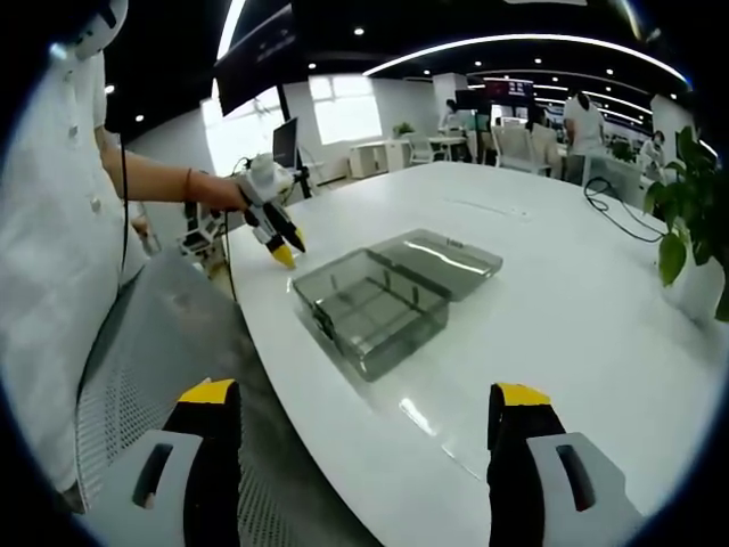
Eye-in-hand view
Operator: How much distance separates the camera from the spot at pixel column 415, row 368?
Options: 1.3 ft | 0.4 ft | 0.7 ft
Robot: 0.7 ft
Operator: How much distance separates the camera from the spot at pixel column 285, row 335?
Options: 1.4 ft | 0.6 ft | 1.0 ft | 0.4 ft
Robot: 1.0 ft
Operator: How much distance separates the camera from the spot at pixel column 189, row 124?
Options: 14.6 ft | 9.9 ft
Robot: 9.9 ft
Operator: How much distance separates the camera from the spot at pixel column 196, row 235?
Options: 3.3 ft | 2.3 ft | 4.7 ft | 6.6 ft
Robot: 6.6 ft
Operator: How much distance separates the camera from the spot at pixel column 332, row 163?
Options: 15.9 ft | 10.2 ft
Robot: 15.9 ft
